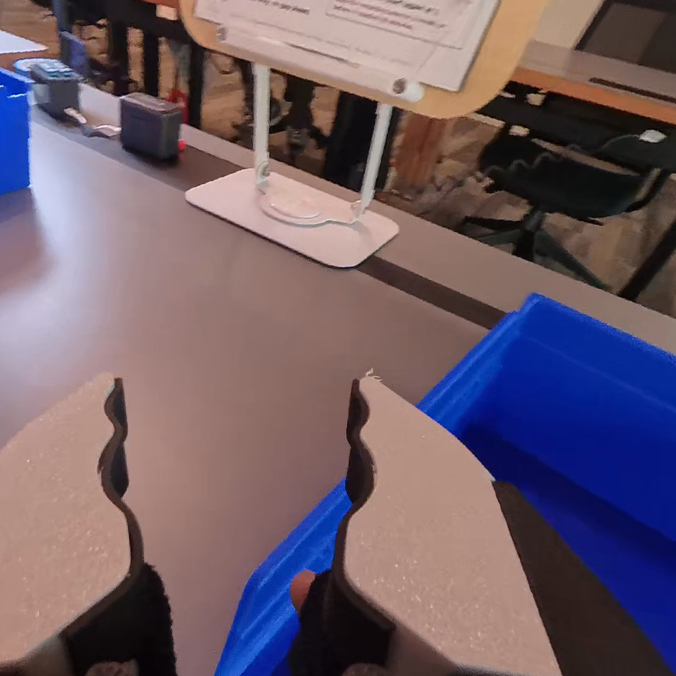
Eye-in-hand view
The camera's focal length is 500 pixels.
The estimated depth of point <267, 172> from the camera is 654mm.
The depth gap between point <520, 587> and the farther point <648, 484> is 280mm.
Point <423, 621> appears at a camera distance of 66mm.
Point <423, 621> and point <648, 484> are 345mm apart.
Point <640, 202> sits 2121mm from the camera.
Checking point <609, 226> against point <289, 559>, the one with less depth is point <289, 559>.
